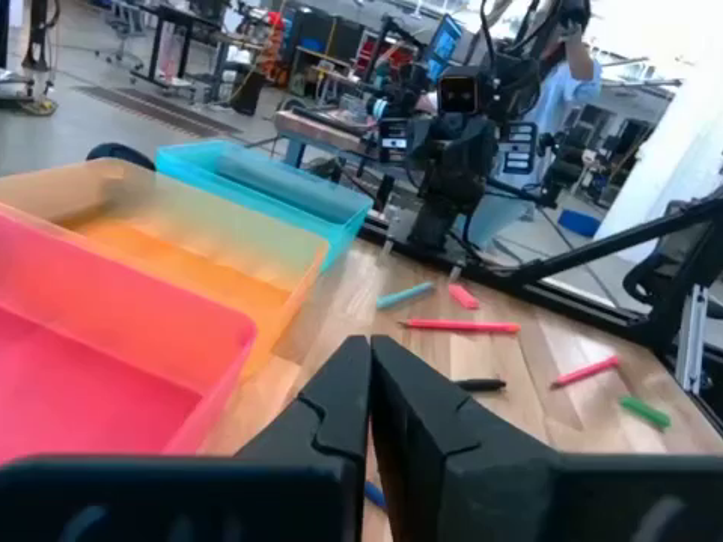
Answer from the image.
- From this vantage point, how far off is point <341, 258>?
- That's 65.7 centimetres.
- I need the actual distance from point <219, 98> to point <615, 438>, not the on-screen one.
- That's roughly 486.0 centimetres.
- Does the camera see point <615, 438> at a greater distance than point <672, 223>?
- no
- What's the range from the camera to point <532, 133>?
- 59.5 centimetres.
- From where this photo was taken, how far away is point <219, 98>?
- Depth: 467.1 centimetres.
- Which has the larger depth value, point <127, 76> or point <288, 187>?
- Point <127, 76>.
